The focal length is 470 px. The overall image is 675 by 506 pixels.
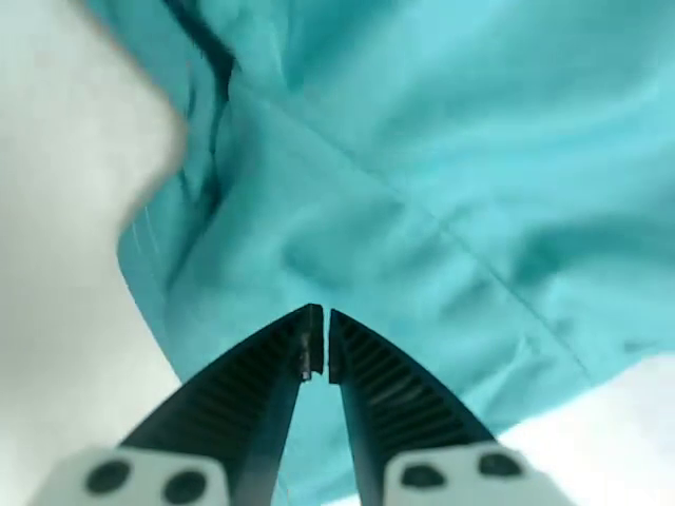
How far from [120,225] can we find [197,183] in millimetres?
27

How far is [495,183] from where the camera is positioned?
144mm

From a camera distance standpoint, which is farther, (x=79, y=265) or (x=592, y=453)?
(x=592, y=453)

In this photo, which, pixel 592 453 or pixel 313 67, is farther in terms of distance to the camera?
pixel 592 453

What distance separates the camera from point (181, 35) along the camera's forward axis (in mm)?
128

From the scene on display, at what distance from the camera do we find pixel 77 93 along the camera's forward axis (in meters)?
0.131

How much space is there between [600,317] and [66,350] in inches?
6.76

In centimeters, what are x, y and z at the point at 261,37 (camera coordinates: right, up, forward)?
(-2.4, 5.8, 12.9)

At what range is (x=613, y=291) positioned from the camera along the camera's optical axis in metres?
0.152

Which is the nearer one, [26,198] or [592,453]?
[26,198]

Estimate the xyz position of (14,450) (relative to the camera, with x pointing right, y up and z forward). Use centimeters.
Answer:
(-11.4, -6.7, 16.1)

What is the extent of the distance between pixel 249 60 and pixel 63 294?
0.297ft

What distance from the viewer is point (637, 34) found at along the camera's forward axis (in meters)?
0.135

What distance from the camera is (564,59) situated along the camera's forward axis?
0.137 m

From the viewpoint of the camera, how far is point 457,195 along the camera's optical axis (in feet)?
0.472

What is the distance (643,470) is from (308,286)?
143mm

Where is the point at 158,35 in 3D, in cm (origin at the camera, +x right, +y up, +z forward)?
(-5.1, 5.8, 12.8)

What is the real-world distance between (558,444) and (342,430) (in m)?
0.078

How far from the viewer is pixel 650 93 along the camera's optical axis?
138 mm

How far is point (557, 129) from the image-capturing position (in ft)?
0.459

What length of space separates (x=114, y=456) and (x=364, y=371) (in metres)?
0.050
